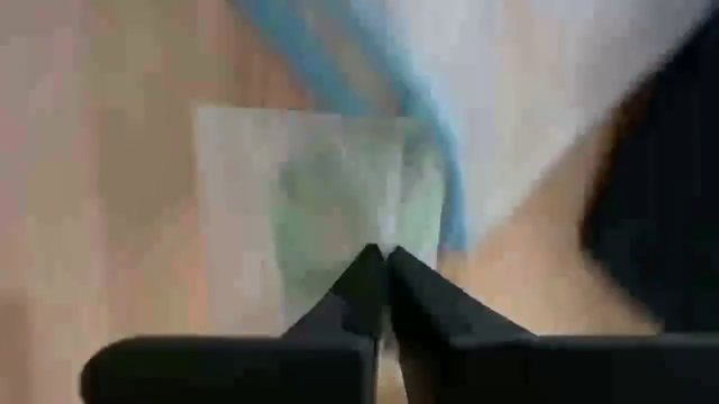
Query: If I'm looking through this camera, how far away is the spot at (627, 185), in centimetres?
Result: 23.2 centimetres
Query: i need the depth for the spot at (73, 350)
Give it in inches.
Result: 7.7 inches
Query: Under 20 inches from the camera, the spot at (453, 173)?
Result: yes
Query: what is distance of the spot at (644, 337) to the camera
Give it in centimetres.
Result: 3.6 centimetres
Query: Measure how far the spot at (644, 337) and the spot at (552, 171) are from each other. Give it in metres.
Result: 0.229 metres
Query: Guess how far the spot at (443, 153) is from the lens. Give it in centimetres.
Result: 21.5 centimetres
